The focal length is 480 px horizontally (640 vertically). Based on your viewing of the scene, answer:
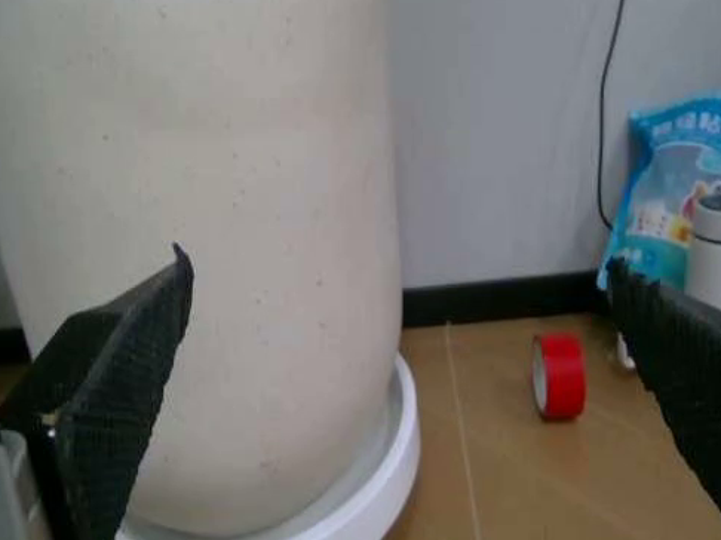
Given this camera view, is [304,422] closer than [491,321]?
Yes

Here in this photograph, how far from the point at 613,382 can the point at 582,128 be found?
0.32m

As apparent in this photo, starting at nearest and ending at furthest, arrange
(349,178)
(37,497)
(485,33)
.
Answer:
1. (37,497)
2. (349,178)
3. (485,33)

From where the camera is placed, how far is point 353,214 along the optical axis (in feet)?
1.34

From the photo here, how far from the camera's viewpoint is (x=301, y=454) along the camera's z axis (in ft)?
1.40

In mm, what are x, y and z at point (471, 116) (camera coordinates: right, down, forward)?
(192, -199, 832)

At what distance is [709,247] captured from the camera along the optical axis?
0.59m

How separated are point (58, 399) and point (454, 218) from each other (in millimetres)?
838

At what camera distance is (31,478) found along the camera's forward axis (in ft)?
0.22

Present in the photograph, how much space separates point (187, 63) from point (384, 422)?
13.86 inches

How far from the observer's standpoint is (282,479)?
0.43 m

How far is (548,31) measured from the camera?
2.588 ft

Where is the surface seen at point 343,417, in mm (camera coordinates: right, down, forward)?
(-15, 103, 446)

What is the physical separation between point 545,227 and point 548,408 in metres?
0.30

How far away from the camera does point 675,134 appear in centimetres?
73.6

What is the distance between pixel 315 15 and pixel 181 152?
4.80 inches

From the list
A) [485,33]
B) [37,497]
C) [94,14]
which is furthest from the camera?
[485,33]

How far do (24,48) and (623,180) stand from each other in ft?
2.83

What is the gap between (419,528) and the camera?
0.57 metres

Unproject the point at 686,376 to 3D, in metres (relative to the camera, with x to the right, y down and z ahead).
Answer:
(0.066, 0.016, 0.098)

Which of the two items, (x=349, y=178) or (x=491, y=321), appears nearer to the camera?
(x=349, y=178)

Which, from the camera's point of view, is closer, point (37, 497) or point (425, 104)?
point (37, 497)

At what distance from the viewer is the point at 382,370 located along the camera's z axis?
480 mm
